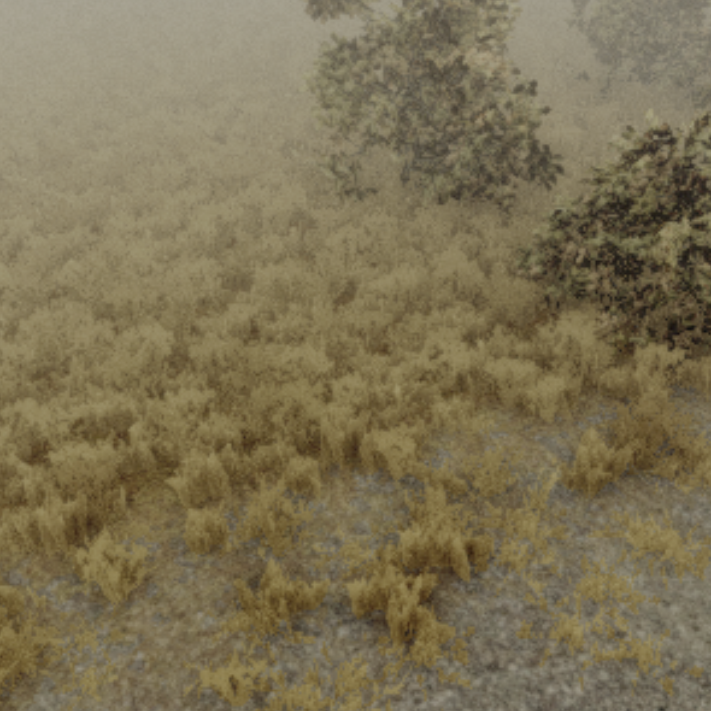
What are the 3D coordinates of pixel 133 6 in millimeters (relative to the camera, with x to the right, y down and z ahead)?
(-7534, -11870, 25934)

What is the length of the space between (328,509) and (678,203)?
4.83 metres

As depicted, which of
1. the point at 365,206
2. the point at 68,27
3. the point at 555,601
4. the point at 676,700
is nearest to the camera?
the point at 676,700

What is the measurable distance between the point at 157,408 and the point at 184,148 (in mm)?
7588

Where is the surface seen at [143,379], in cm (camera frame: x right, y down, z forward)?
(-216, 24, 780)

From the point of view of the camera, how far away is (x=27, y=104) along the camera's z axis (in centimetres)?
1668

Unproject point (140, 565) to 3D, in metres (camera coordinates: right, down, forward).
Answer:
(-1.60, 1.56, 5.76)

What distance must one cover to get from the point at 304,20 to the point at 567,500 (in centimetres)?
2082

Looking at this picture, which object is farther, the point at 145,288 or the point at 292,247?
the point at 292,247

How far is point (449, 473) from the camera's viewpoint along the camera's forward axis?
6647mm

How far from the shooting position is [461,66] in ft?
31.6

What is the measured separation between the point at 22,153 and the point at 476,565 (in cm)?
1165

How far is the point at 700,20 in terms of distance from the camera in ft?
52.7

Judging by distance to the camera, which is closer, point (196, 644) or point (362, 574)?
point (196, 644)

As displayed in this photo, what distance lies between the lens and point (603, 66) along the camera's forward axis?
64.2 ft

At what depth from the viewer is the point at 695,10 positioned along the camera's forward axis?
16.1m

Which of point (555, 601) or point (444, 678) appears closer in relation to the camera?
point (444, 678)

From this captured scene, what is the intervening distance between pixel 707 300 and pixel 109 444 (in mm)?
5938

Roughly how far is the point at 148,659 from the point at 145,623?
0.31 metres

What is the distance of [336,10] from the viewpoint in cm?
1072

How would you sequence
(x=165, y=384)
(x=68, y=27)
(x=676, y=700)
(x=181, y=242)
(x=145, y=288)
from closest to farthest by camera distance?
(x=676, y=700) → (x=165, y=384) → (x=145, y=288) → (x=181, y=242) → (x=68, y=27)

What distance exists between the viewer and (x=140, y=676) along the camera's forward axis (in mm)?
5173

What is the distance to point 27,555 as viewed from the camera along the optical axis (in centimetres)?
619
